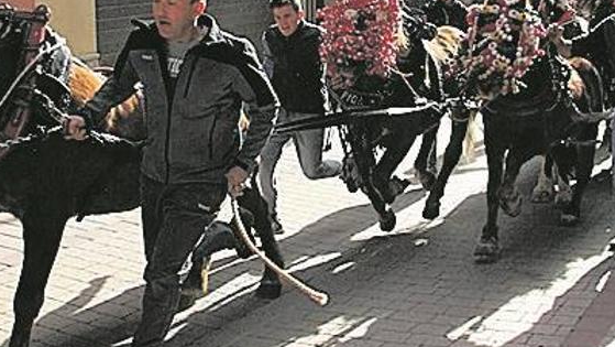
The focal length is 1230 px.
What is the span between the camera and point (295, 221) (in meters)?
9.79

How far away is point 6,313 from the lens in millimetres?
7113

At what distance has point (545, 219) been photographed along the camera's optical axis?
32.2 ft

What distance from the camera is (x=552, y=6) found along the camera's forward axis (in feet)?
29.3

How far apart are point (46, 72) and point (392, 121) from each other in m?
3.62

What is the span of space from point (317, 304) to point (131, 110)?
1762 millimetres

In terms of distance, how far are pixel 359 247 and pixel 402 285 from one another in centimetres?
110

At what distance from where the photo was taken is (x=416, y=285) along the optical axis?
25.8 ft

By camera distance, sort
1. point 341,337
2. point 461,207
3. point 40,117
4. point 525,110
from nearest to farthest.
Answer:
point 40,117 < point 341,337 < point 525,110 < point 461,207

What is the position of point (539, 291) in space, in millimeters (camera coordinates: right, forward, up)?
(1450, 7694, -735)

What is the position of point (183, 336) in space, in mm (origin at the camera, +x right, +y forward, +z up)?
(-686, 6783, -899)

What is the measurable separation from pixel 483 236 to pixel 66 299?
9.45ft

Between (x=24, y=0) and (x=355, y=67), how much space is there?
4596 mm

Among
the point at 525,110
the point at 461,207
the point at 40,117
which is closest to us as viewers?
the point at 40,117

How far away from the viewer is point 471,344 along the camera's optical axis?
6626 millimetres

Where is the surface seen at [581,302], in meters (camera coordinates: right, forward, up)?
(1.65, 7.41, -0.77)

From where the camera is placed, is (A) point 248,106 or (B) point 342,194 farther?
(B) point 342,194

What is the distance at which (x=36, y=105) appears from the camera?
18.7 feet

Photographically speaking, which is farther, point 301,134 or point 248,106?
point 301,134

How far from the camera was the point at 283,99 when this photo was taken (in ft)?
28.3

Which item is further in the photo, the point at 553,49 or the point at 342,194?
the point at 342,194

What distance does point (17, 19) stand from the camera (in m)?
5.77

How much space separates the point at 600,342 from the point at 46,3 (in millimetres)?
7173
